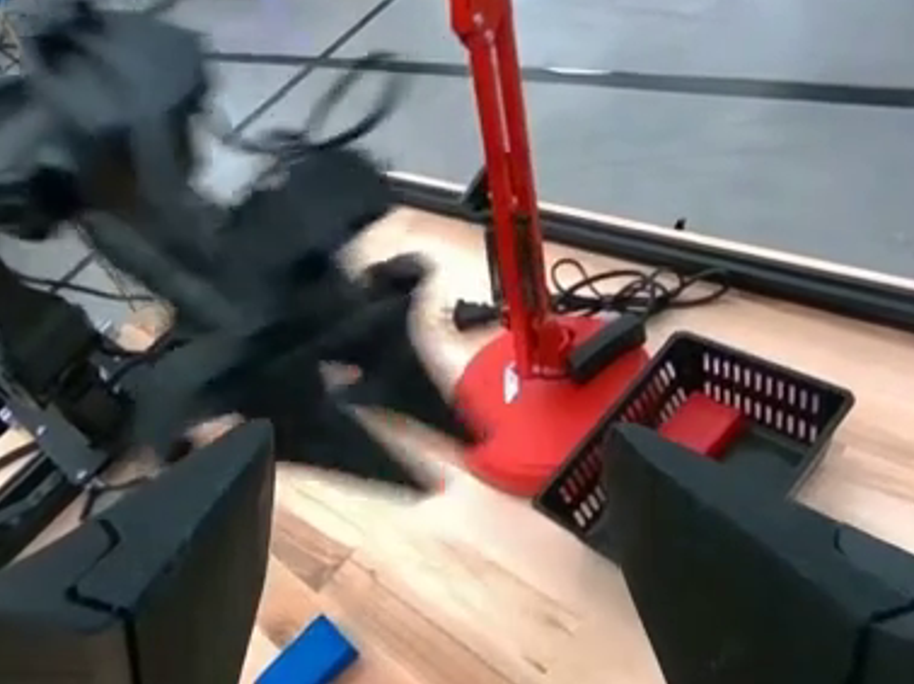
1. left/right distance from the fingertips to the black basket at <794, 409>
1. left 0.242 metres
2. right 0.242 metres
2.
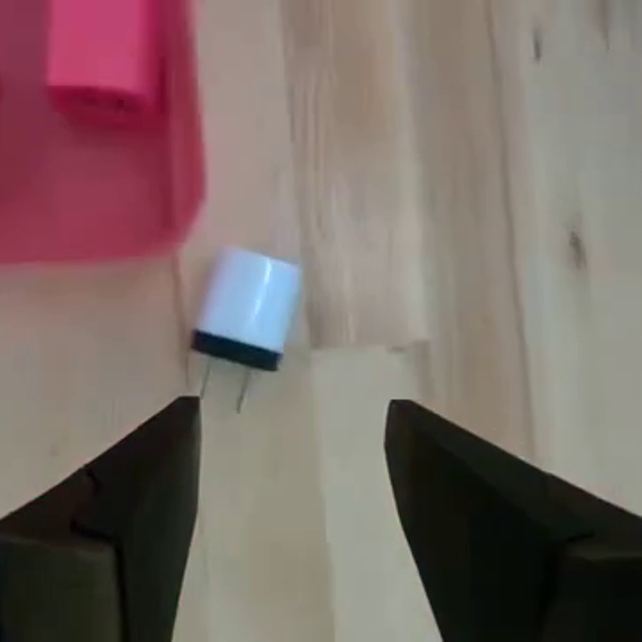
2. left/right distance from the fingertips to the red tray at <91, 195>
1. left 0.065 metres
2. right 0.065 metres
1.
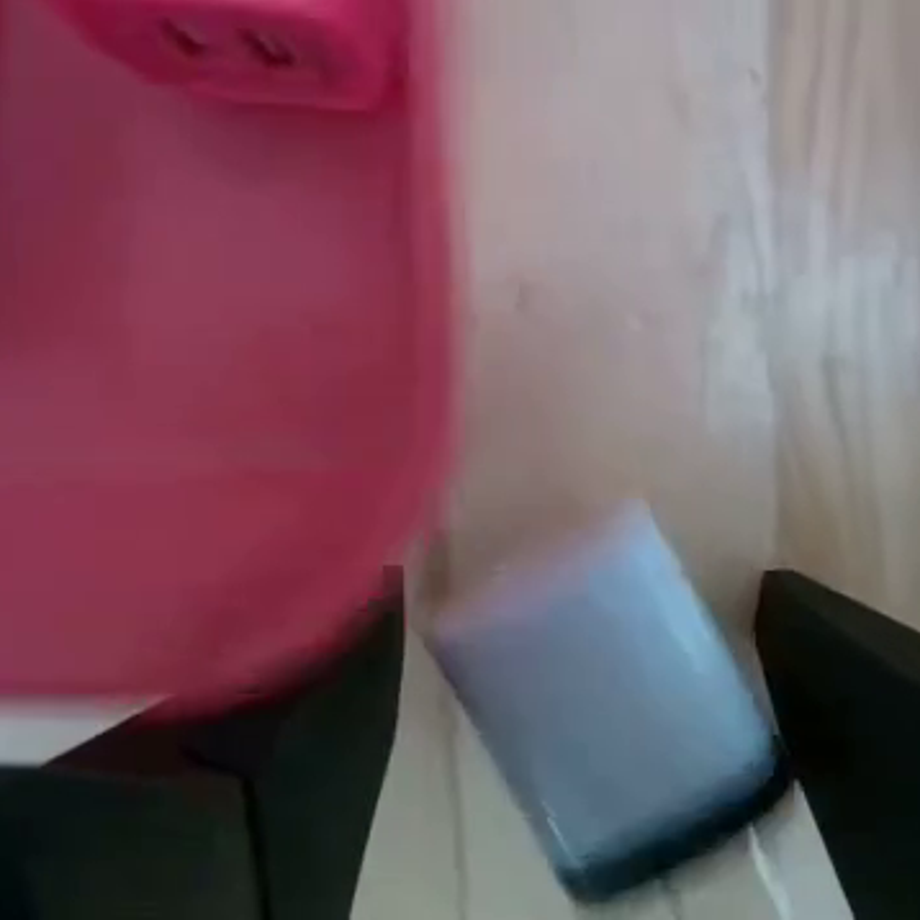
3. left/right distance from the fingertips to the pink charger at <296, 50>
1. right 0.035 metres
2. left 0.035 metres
2.
